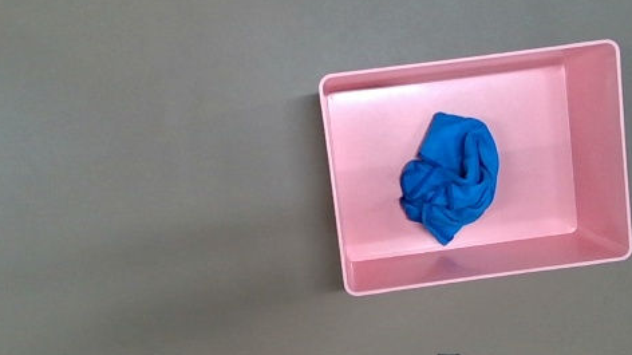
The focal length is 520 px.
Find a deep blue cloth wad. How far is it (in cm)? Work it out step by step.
Pixel: (450, 182)
Endpoints: (424, 225), (483, 124)
Size in pixels = √((483 - 424)² + (225 - 124)²) = 117 px
True size ≈ 13.9 cm
Distance from the camera = focal length · true size / size in pixels = 520 · 13.9 / 117 = 61.8 cm
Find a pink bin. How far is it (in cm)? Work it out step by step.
Pixel: (548, 102)
Endpoints: (332, 186), (625, 149)
Size in pixels = √((625 - 332)² + (186 - 149)²) = 295 px
True size ≈ 33.3 cm
Distance from the camera = focal length · true size / size in pixels = 520 · 33.3 / 295 = 58.7 cm
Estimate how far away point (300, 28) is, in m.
0.636
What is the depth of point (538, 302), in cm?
67.5
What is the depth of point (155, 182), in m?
0.653
